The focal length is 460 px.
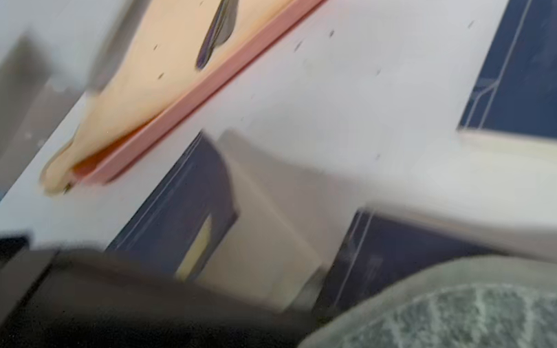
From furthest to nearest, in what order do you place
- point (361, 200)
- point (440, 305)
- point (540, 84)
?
point (361, 200)
point (540, 84)
point (440, 305)

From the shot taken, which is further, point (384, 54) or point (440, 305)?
point (384, 54)

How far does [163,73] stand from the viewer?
12.55 inches

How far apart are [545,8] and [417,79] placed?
0.05 metres

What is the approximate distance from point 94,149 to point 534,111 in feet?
0.93

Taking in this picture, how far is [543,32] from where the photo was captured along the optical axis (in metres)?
0.13

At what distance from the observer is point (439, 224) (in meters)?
0.13

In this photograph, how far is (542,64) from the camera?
125 millimetres

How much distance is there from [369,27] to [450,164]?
0.09 metres

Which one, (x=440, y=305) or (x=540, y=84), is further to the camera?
(x=540, y=84)

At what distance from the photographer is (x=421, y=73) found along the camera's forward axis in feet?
0.55

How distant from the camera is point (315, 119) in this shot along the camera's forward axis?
0.20 m

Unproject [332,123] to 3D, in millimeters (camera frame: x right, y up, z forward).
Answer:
(23, 20, 190)

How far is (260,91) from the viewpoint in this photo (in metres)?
0.25

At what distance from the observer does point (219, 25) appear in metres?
0.30

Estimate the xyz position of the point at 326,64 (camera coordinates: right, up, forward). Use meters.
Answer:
(0.024, 0.049, 0.217)

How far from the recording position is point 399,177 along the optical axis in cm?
15.0

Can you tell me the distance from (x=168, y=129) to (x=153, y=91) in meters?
0.04

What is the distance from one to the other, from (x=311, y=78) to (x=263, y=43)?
56 mm

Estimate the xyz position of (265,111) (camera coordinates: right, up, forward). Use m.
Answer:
(-0.005, 0.029, 0.233)

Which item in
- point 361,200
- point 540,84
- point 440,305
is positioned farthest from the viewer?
point 361,200

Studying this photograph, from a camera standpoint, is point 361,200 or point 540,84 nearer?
point 540,84
